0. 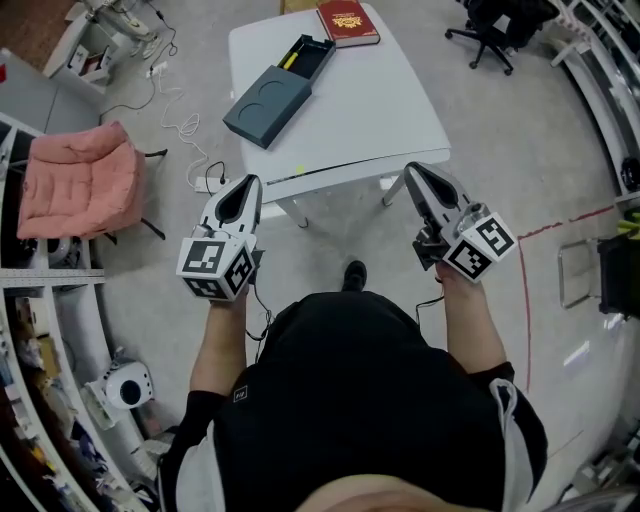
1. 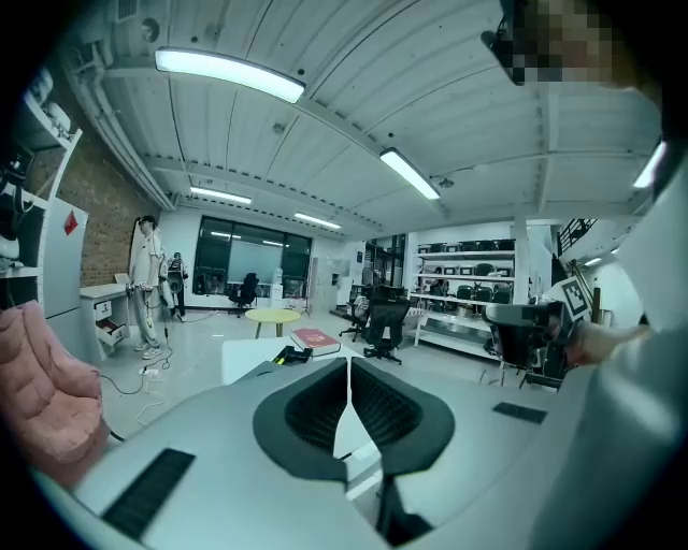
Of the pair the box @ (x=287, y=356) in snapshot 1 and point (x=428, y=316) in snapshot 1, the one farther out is point (x=428, y=316) in snapshot 1.
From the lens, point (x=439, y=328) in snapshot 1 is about 10.9 feet away.
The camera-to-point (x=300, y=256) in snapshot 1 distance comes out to 17.1 feet.
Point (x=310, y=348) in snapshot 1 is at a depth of 2.3 feet.
